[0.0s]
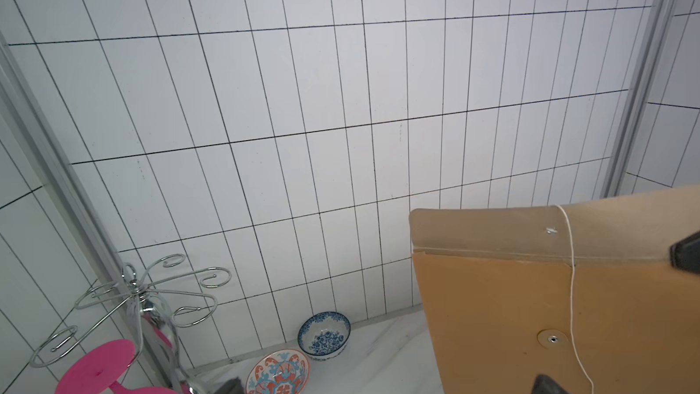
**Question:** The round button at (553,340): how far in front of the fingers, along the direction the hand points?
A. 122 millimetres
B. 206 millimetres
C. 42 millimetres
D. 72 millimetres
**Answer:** A. 122 millimetres

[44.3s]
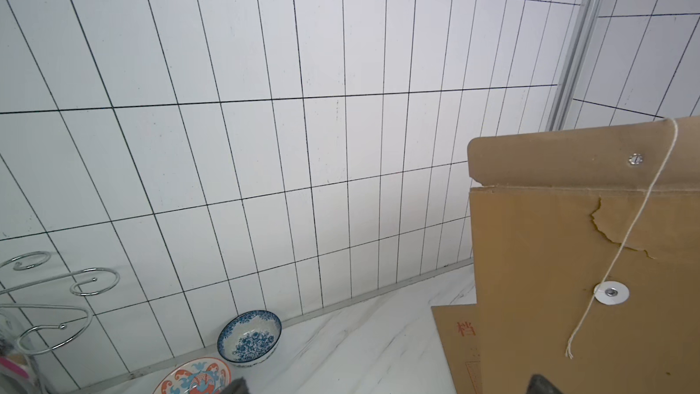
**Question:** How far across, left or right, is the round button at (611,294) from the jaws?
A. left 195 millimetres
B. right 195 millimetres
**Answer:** B. right 195 millimetres

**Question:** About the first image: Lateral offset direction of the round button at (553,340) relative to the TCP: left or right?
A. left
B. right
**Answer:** B. right

